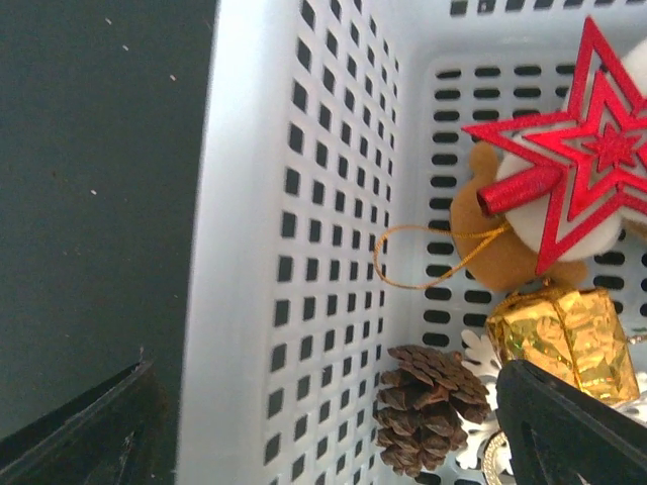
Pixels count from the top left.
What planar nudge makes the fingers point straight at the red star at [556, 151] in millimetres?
right 77 millimetres / up 42 millimetres
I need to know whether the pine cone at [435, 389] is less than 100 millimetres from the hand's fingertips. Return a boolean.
true
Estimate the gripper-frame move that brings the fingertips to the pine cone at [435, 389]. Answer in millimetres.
right 36 millimetres / down 31 millimetres / forward 28 millimetres
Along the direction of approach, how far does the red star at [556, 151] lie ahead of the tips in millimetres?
64 millimetres
